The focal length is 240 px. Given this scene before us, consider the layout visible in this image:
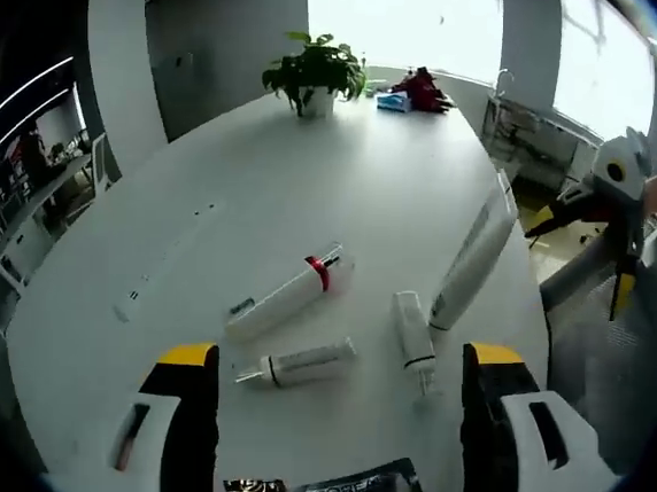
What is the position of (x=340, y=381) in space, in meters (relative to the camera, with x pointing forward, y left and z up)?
(0.218, -0.011, -0.137)

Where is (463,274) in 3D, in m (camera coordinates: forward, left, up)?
(0.160, -0.100, -0.022)

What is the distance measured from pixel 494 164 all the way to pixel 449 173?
1.825 m

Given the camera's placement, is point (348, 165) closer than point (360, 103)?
Yes

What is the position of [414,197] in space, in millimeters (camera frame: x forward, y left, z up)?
(429, -160, 89)

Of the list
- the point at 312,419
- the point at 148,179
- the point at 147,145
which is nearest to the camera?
the point at 312,419

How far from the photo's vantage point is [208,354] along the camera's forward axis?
0.301ft

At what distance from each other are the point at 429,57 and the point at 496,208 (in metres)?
2.352

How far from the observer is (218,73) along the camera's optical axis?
2057 mm

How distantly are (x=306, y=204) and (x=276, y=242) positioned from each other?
0.101 m

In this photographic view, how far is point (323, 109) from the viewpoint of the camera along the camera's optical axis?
0.793 m

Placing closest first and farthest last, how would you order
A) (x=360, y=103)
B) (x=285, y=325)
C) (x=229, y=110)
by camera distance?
(x=285, y=325) → (x=360, y=103) → (x=229, y=110)

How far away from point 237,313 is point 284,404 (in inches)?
4.17

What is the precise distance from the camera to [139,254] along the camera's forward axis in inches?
14.00

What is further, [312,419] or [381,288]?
[381,288]

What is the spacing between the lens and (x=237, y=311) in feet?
0.777

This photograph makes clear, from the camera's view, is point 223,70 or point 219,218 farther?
point 223,70

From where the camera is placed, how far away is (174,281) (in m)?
0.313

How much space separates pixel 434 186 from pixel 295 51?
2.291 m

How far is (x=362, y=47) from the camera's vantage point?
1.700 meters

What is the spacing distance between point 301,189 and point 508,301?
0.405 metres

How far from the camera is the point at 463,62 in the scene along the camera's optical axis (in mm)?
1465

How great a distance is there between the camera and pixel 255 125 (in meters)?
0.809
